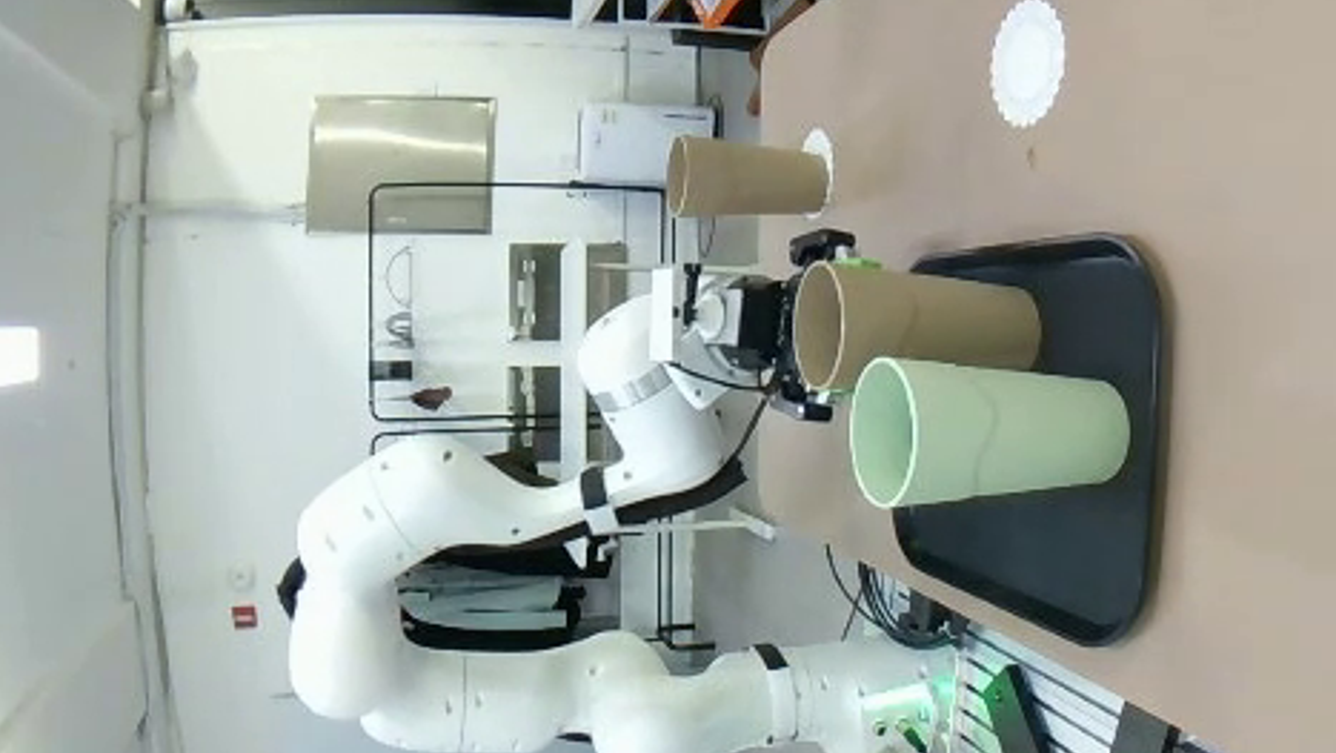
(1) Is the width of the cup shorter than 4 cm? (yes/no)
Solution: no
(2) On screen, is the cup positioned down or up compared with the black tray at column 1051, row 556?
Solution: up
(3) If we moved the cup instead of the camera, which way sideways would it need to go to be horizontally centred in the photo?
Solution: left
